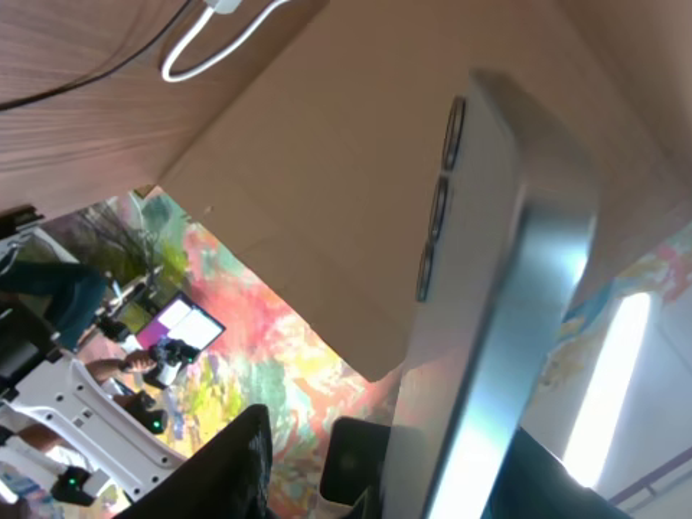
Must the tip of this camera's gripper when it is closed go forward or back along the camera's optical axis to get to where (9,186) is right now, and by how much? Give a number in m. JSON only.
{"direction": "forward", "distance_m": 0.417}

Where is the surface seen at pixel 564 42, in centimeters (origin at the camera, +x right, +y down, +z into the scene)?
(39.0, -38.8, 80.6)

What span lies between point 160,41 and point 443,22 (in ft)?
1.735

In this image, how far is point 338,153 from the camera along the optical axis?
0.919 meters

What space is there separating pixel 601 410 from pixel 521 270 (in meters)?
2.409

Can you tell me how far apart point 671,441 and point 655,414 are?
0.159m

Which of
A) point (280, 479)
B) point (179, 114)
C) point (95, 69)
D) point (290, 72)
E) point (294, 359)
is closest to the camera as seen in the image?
point (95, 69)

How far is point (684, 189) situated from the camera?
2.845 feet

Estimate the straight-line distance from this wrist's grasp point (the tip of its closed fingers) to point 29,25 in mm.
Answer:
382

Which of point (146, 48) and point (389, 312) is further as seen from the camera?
point (389, 312)

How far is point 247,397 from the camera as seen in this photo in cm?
294.1

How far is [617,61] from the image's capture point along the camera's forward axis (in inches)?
29.90

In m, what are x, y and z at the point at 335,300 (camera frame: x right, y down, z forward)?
(-0.022, 0.090, 1.031)

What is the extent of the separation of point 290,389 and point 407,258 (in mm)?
2145

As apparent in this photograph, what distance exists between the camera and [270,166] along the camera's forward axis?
0.943 m

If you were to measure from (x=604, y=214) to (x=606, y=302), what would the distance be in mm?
1854

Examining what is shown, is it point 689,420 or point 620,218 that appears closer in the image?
point 620,218

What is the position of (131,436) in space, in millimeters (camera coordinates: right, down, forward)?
(-211, 175, 473)

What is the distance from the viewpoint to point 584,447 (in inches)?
80.83

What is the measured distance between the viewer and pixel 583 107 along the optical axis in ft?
2.752

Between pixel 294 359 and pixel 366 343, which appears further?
pixel 294 359

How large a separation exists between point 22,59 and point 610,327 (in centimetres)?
235.8

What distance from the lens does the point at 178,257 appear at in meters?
2.662

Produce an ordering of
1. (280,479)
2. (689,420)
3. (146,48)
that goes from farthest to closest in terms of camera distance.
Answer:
(280,479), (689,420), (146,48)

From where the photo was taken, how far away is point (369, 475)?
0.232 meters

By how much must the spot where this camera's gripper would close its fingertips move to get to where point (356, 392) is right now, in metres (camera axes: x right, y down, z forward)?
(0.065, 0.787, 2.780)

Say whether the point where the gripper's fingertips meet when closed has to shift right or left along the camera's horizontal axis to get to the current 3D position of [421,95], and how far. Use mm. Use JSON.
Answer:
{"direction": "right", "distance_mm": 137}
